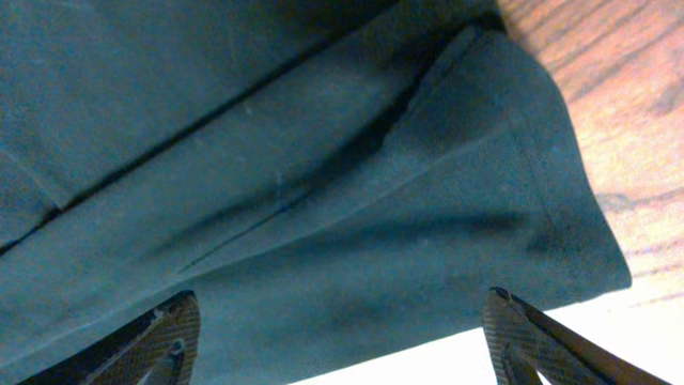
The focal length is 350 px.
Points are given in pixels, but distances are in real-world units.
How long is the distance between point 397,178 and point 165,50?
0.117 m

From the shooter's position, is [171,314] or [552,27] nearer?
[171,314]

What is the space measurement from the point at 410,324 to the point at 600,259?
0.094m

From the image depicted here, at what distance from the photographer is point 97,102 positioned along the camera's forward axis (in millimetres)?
166

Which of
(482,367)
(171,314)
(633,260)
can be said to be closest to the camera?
(171,314)

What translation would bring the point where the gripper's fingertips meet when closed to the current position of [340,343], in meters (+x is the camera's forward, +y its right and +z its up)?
(0.102, 0.001, -0.052)

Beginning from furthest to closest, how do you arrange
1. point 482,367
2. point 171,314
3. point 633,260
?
point 482,367
point 633,260
point 171,314

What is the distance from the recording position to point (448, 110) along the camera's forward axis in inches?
5.43

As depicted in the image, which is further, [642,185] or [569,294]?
[569,294]

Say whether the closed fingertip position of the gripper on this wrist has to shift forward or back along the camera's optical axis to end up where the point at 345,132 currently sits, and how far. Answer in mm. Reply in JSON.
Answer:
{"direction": "forward", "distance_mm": 59}

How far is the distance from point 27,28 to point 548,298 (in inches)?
10.88

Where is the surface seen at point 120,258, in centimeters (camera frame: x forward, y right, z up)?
(19.5, -12.4, -3.8)

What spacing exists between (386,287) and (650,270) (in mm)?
119

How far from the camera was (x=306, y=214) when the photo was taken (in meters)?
0.170

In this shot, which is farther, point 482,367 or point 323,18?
point 482,367

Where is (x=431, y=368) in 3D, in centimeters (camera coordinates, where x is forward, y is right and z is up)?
(19.3, 5.2, -9.9)

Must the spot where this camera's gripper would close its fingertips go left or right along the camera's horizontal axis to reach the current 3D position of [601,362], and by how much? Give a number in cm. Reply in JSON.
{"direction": "right", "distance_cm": 4.6}

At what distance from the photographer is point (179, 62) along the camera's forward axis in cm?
15.4

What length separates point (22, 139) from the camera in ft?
0.590

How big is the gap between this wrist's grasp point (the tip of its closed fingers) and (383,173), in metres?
0.075

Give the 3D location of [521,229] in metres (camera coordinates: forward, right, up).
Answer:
(0.157, 0.083, -0.017)

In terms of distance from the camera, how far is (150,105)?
0.535 ft

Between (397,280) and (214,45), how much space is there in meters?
0.140

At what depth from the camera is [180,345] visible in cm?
8.3

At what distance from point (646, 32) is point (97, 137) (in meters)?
0.240

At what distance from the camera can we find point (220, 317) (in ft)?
0.664

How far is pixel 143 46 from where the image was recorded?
153 mm
